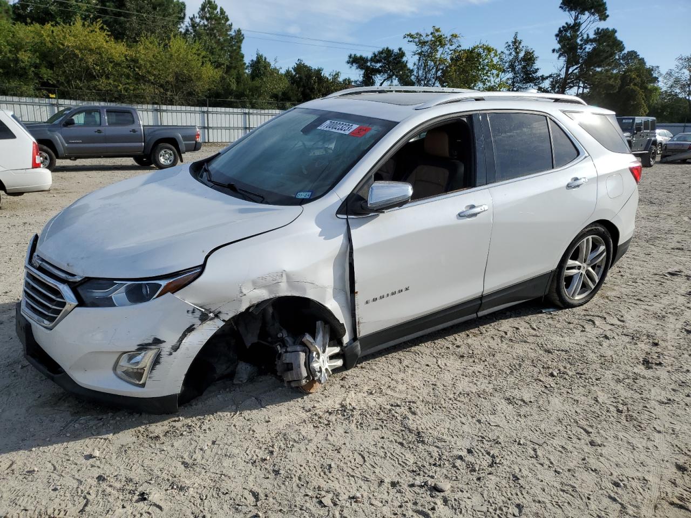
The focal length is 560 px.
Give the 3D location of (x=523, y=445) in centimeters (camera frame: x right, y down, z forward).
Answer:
(98, 103, 306)

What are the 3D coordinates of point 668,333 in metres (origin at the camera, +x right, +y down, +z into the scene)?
(2.65, 0.61, 4.57)

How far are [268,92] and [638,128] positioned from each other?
2964 cm

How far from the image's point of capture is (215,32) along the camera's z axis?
63281mm

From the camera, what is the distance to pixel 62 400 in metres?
3.33

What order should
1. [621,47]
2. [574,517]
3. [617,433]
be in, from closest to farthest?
[574,517]
[617,433]
[621,47]

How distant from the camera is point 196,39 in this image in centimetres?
5025

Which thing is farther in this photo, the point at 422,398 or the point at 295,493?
the point at 422,398

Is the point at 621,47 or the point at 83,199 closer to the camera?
the point at 83,199

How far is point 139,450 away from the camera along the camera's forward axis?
292 centimetres

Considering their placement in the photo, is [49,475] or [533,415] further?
[533,415]

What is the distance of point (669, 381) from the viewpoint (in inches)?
150

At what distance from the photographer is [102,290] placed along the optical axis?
2.81 metres

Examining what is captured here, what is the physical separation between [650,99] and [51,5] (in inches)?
2528

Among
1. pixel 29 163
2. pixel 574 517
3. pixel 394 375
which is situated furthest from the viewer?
pixel 29 163

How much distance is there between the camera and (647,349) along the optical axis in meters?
4.29

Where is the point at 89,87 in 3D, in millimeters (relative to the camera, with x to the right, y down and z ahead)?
(-17195, -11542, 37438)

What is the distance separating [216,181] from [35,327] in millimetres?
1466

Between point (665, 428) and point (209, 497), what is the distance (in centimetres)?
260

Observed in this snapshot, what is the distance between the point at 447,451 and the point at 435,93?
8.65 feet

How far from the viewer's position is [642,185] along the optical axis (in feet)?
50.5

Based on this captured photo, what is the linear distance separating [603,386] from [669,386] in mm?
457

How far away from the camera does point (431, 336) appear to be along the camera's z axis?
4430mm
